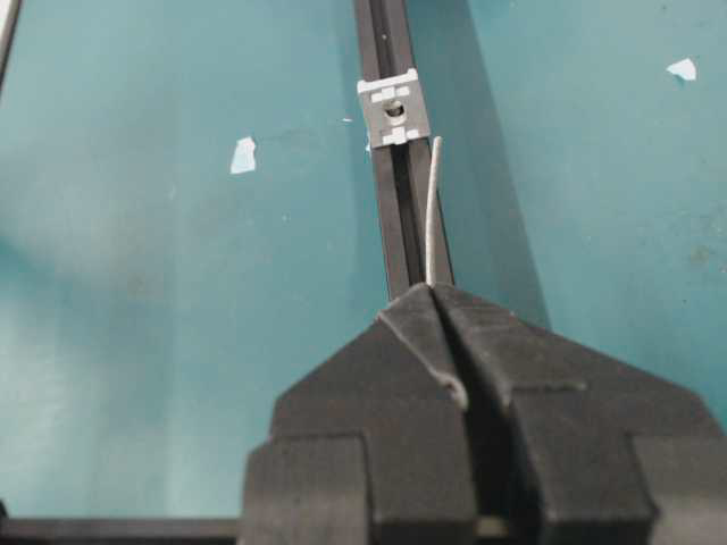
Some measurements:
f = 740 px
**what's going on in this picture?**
a dark gripper is holding a thin grey wire above a teal surface, with a black rail and a small metal fitting beyond it.

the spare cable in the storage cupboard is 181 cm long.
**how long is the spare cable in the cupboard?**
181 cm

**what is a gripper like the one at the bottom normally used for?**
it's used for grabbing and holding things.

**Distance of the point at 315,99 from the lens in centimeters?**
32.1

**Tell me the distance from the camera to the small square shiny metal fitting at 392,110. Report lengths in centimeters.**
23.7

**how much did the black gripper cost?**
can't tell from the photo

